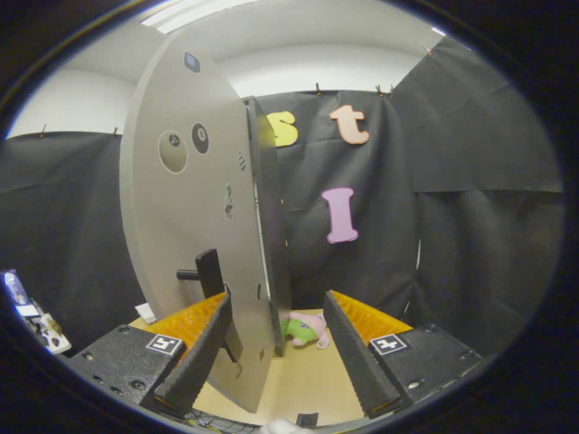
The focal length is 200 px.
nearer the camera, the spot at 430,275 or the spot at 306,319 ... the spot at 306,319
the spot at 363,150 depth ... 96.2 centimeters
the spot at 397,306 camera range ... 97.7 centimeters
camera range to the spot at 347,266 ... 100.4 centimeters
